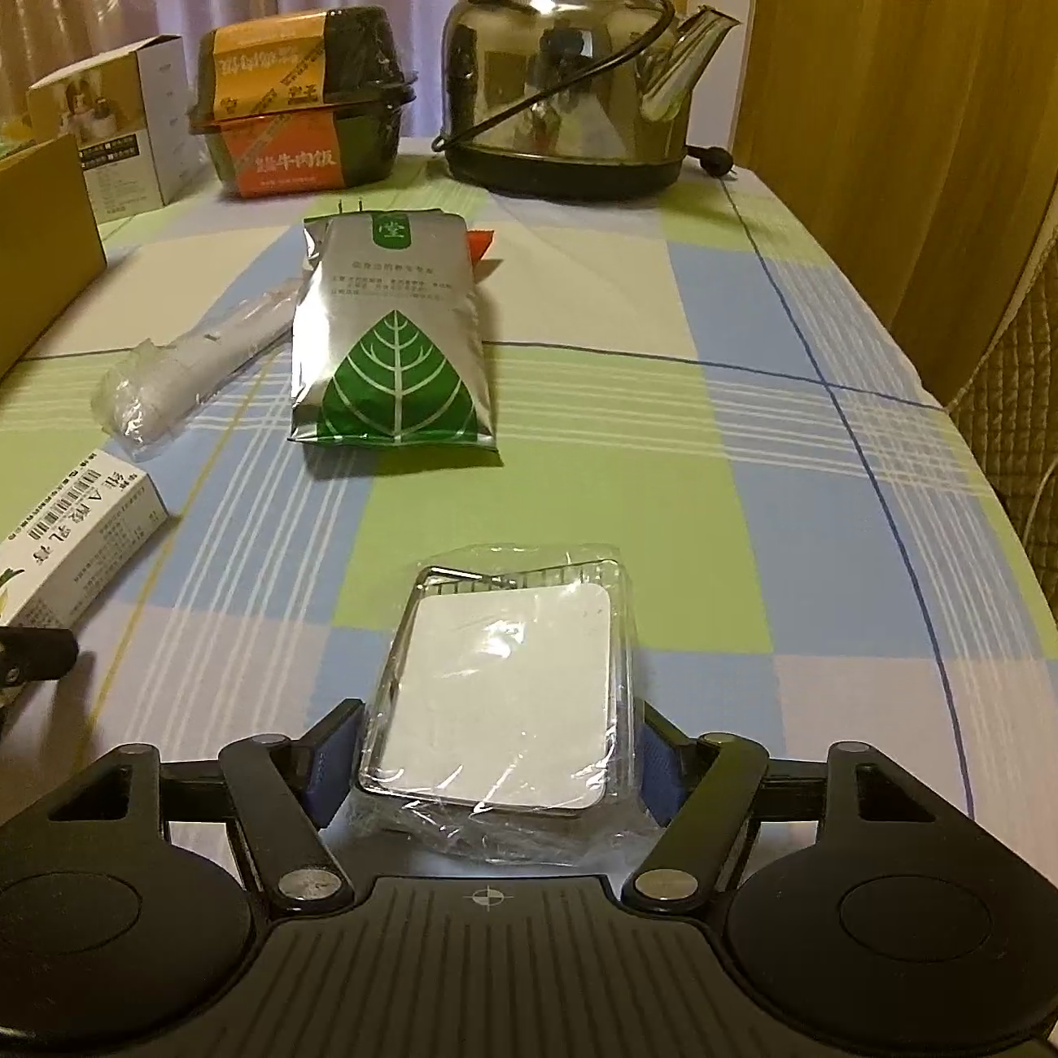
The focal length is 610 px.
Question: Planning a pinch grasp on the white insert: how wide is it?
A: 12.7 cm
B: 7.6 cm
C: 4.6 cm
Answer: C

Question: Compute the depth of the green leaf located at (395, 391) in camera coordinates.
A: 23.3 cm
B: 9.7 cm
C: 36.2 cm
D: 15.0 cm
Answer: A

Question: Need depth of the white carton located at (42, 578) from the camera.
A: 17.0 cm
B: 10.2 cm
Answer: A

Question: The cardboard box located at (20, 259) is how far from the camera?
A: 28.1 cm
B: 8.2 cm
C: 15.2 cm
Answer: A

